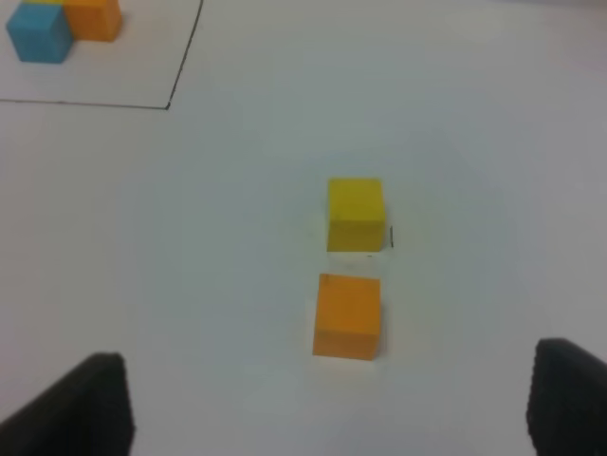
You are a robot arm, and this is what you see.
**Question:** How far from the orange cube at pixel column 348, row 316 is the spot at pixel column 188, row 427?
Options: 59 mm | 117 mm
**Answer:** 117 mm

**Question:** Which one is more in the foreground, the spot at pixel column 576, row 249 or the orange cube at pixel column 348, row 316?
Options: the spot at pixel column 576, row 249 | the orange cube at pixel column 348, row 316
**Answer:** the orange cube at pixel column 348, row 316

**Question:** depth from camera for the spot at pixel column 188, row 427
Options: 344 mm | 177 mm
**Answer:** 344 mm

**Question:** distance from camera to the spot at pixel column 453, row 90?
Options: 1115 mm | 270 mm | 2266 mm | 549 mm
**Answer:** 549 mm

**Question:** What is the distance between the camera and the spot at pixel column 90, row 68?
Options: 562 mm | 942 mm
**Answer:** 562 mm

